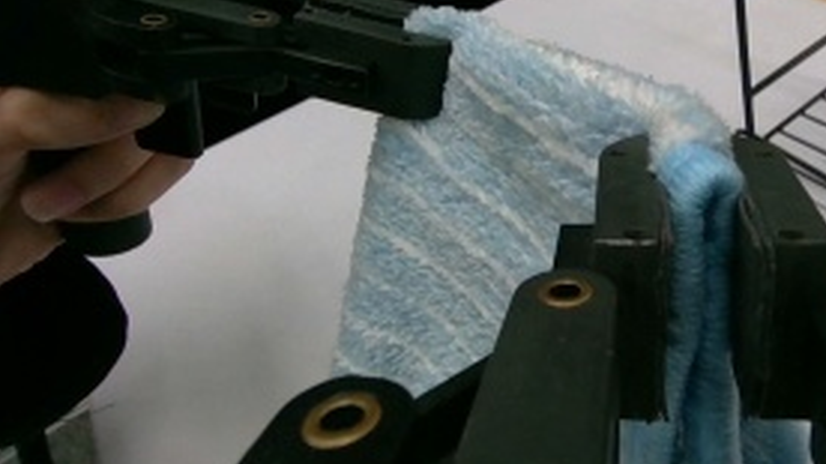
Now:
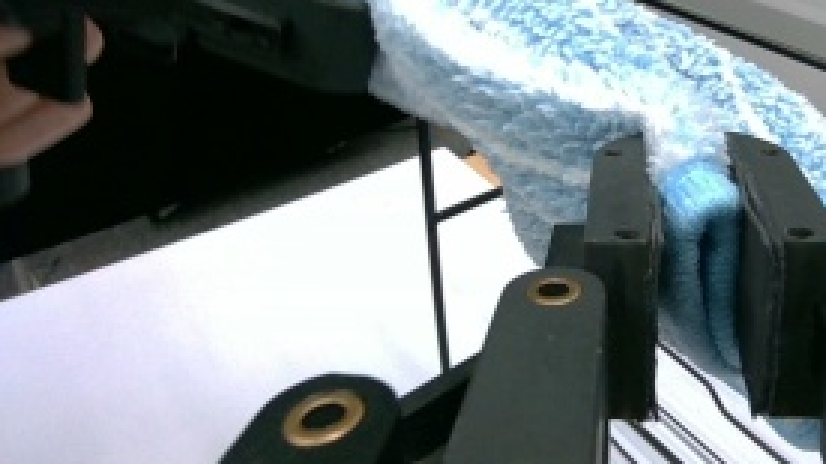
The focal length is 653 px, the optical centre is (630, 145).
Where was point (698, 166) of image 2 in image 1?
moved
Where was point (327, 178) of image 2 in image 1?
hidden
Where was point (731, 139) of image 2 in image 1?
moved
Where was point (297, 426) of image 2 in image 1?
on the gripper
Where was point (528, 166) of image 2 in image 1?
moved
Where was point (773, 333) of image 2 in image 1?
on the gripper
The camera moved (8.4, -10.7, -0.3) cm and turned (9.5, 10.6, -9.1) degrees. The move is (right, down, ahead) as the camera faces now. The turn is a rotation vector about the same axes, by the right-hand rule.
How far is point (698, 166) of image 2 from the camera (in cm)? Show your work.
Same point in image 1: it moved, so can't triangulate
Depth by eye ≈ 9.6 cm
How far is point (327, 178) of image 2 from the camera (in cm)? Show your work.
Same point in image 1: hidden, so can't triangulate
Depth by eye ≈ 165.4 cm
